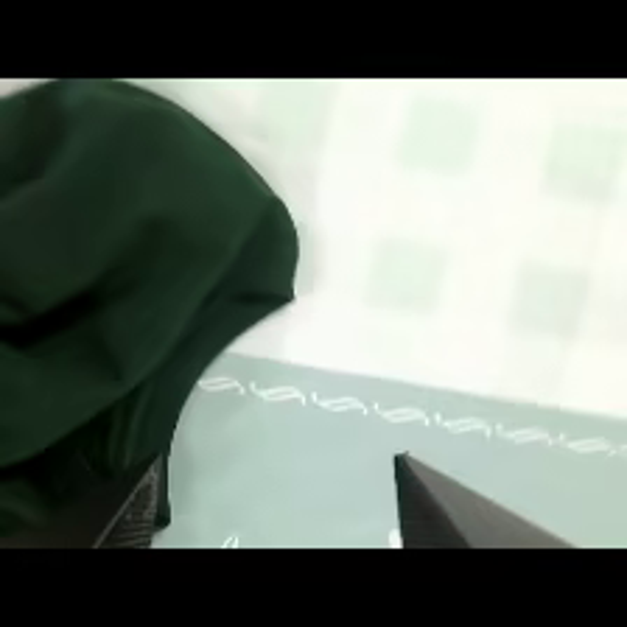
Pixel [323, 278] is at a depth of 373 millimeters.
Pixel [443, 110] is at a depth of 369 millimeters.
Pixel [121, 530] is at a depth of 158 millimeters.
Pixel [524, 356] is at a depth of 380 millimeters.
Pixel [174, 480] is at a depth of 376 millimeters.
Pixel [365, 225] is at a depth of 373 millimeters.
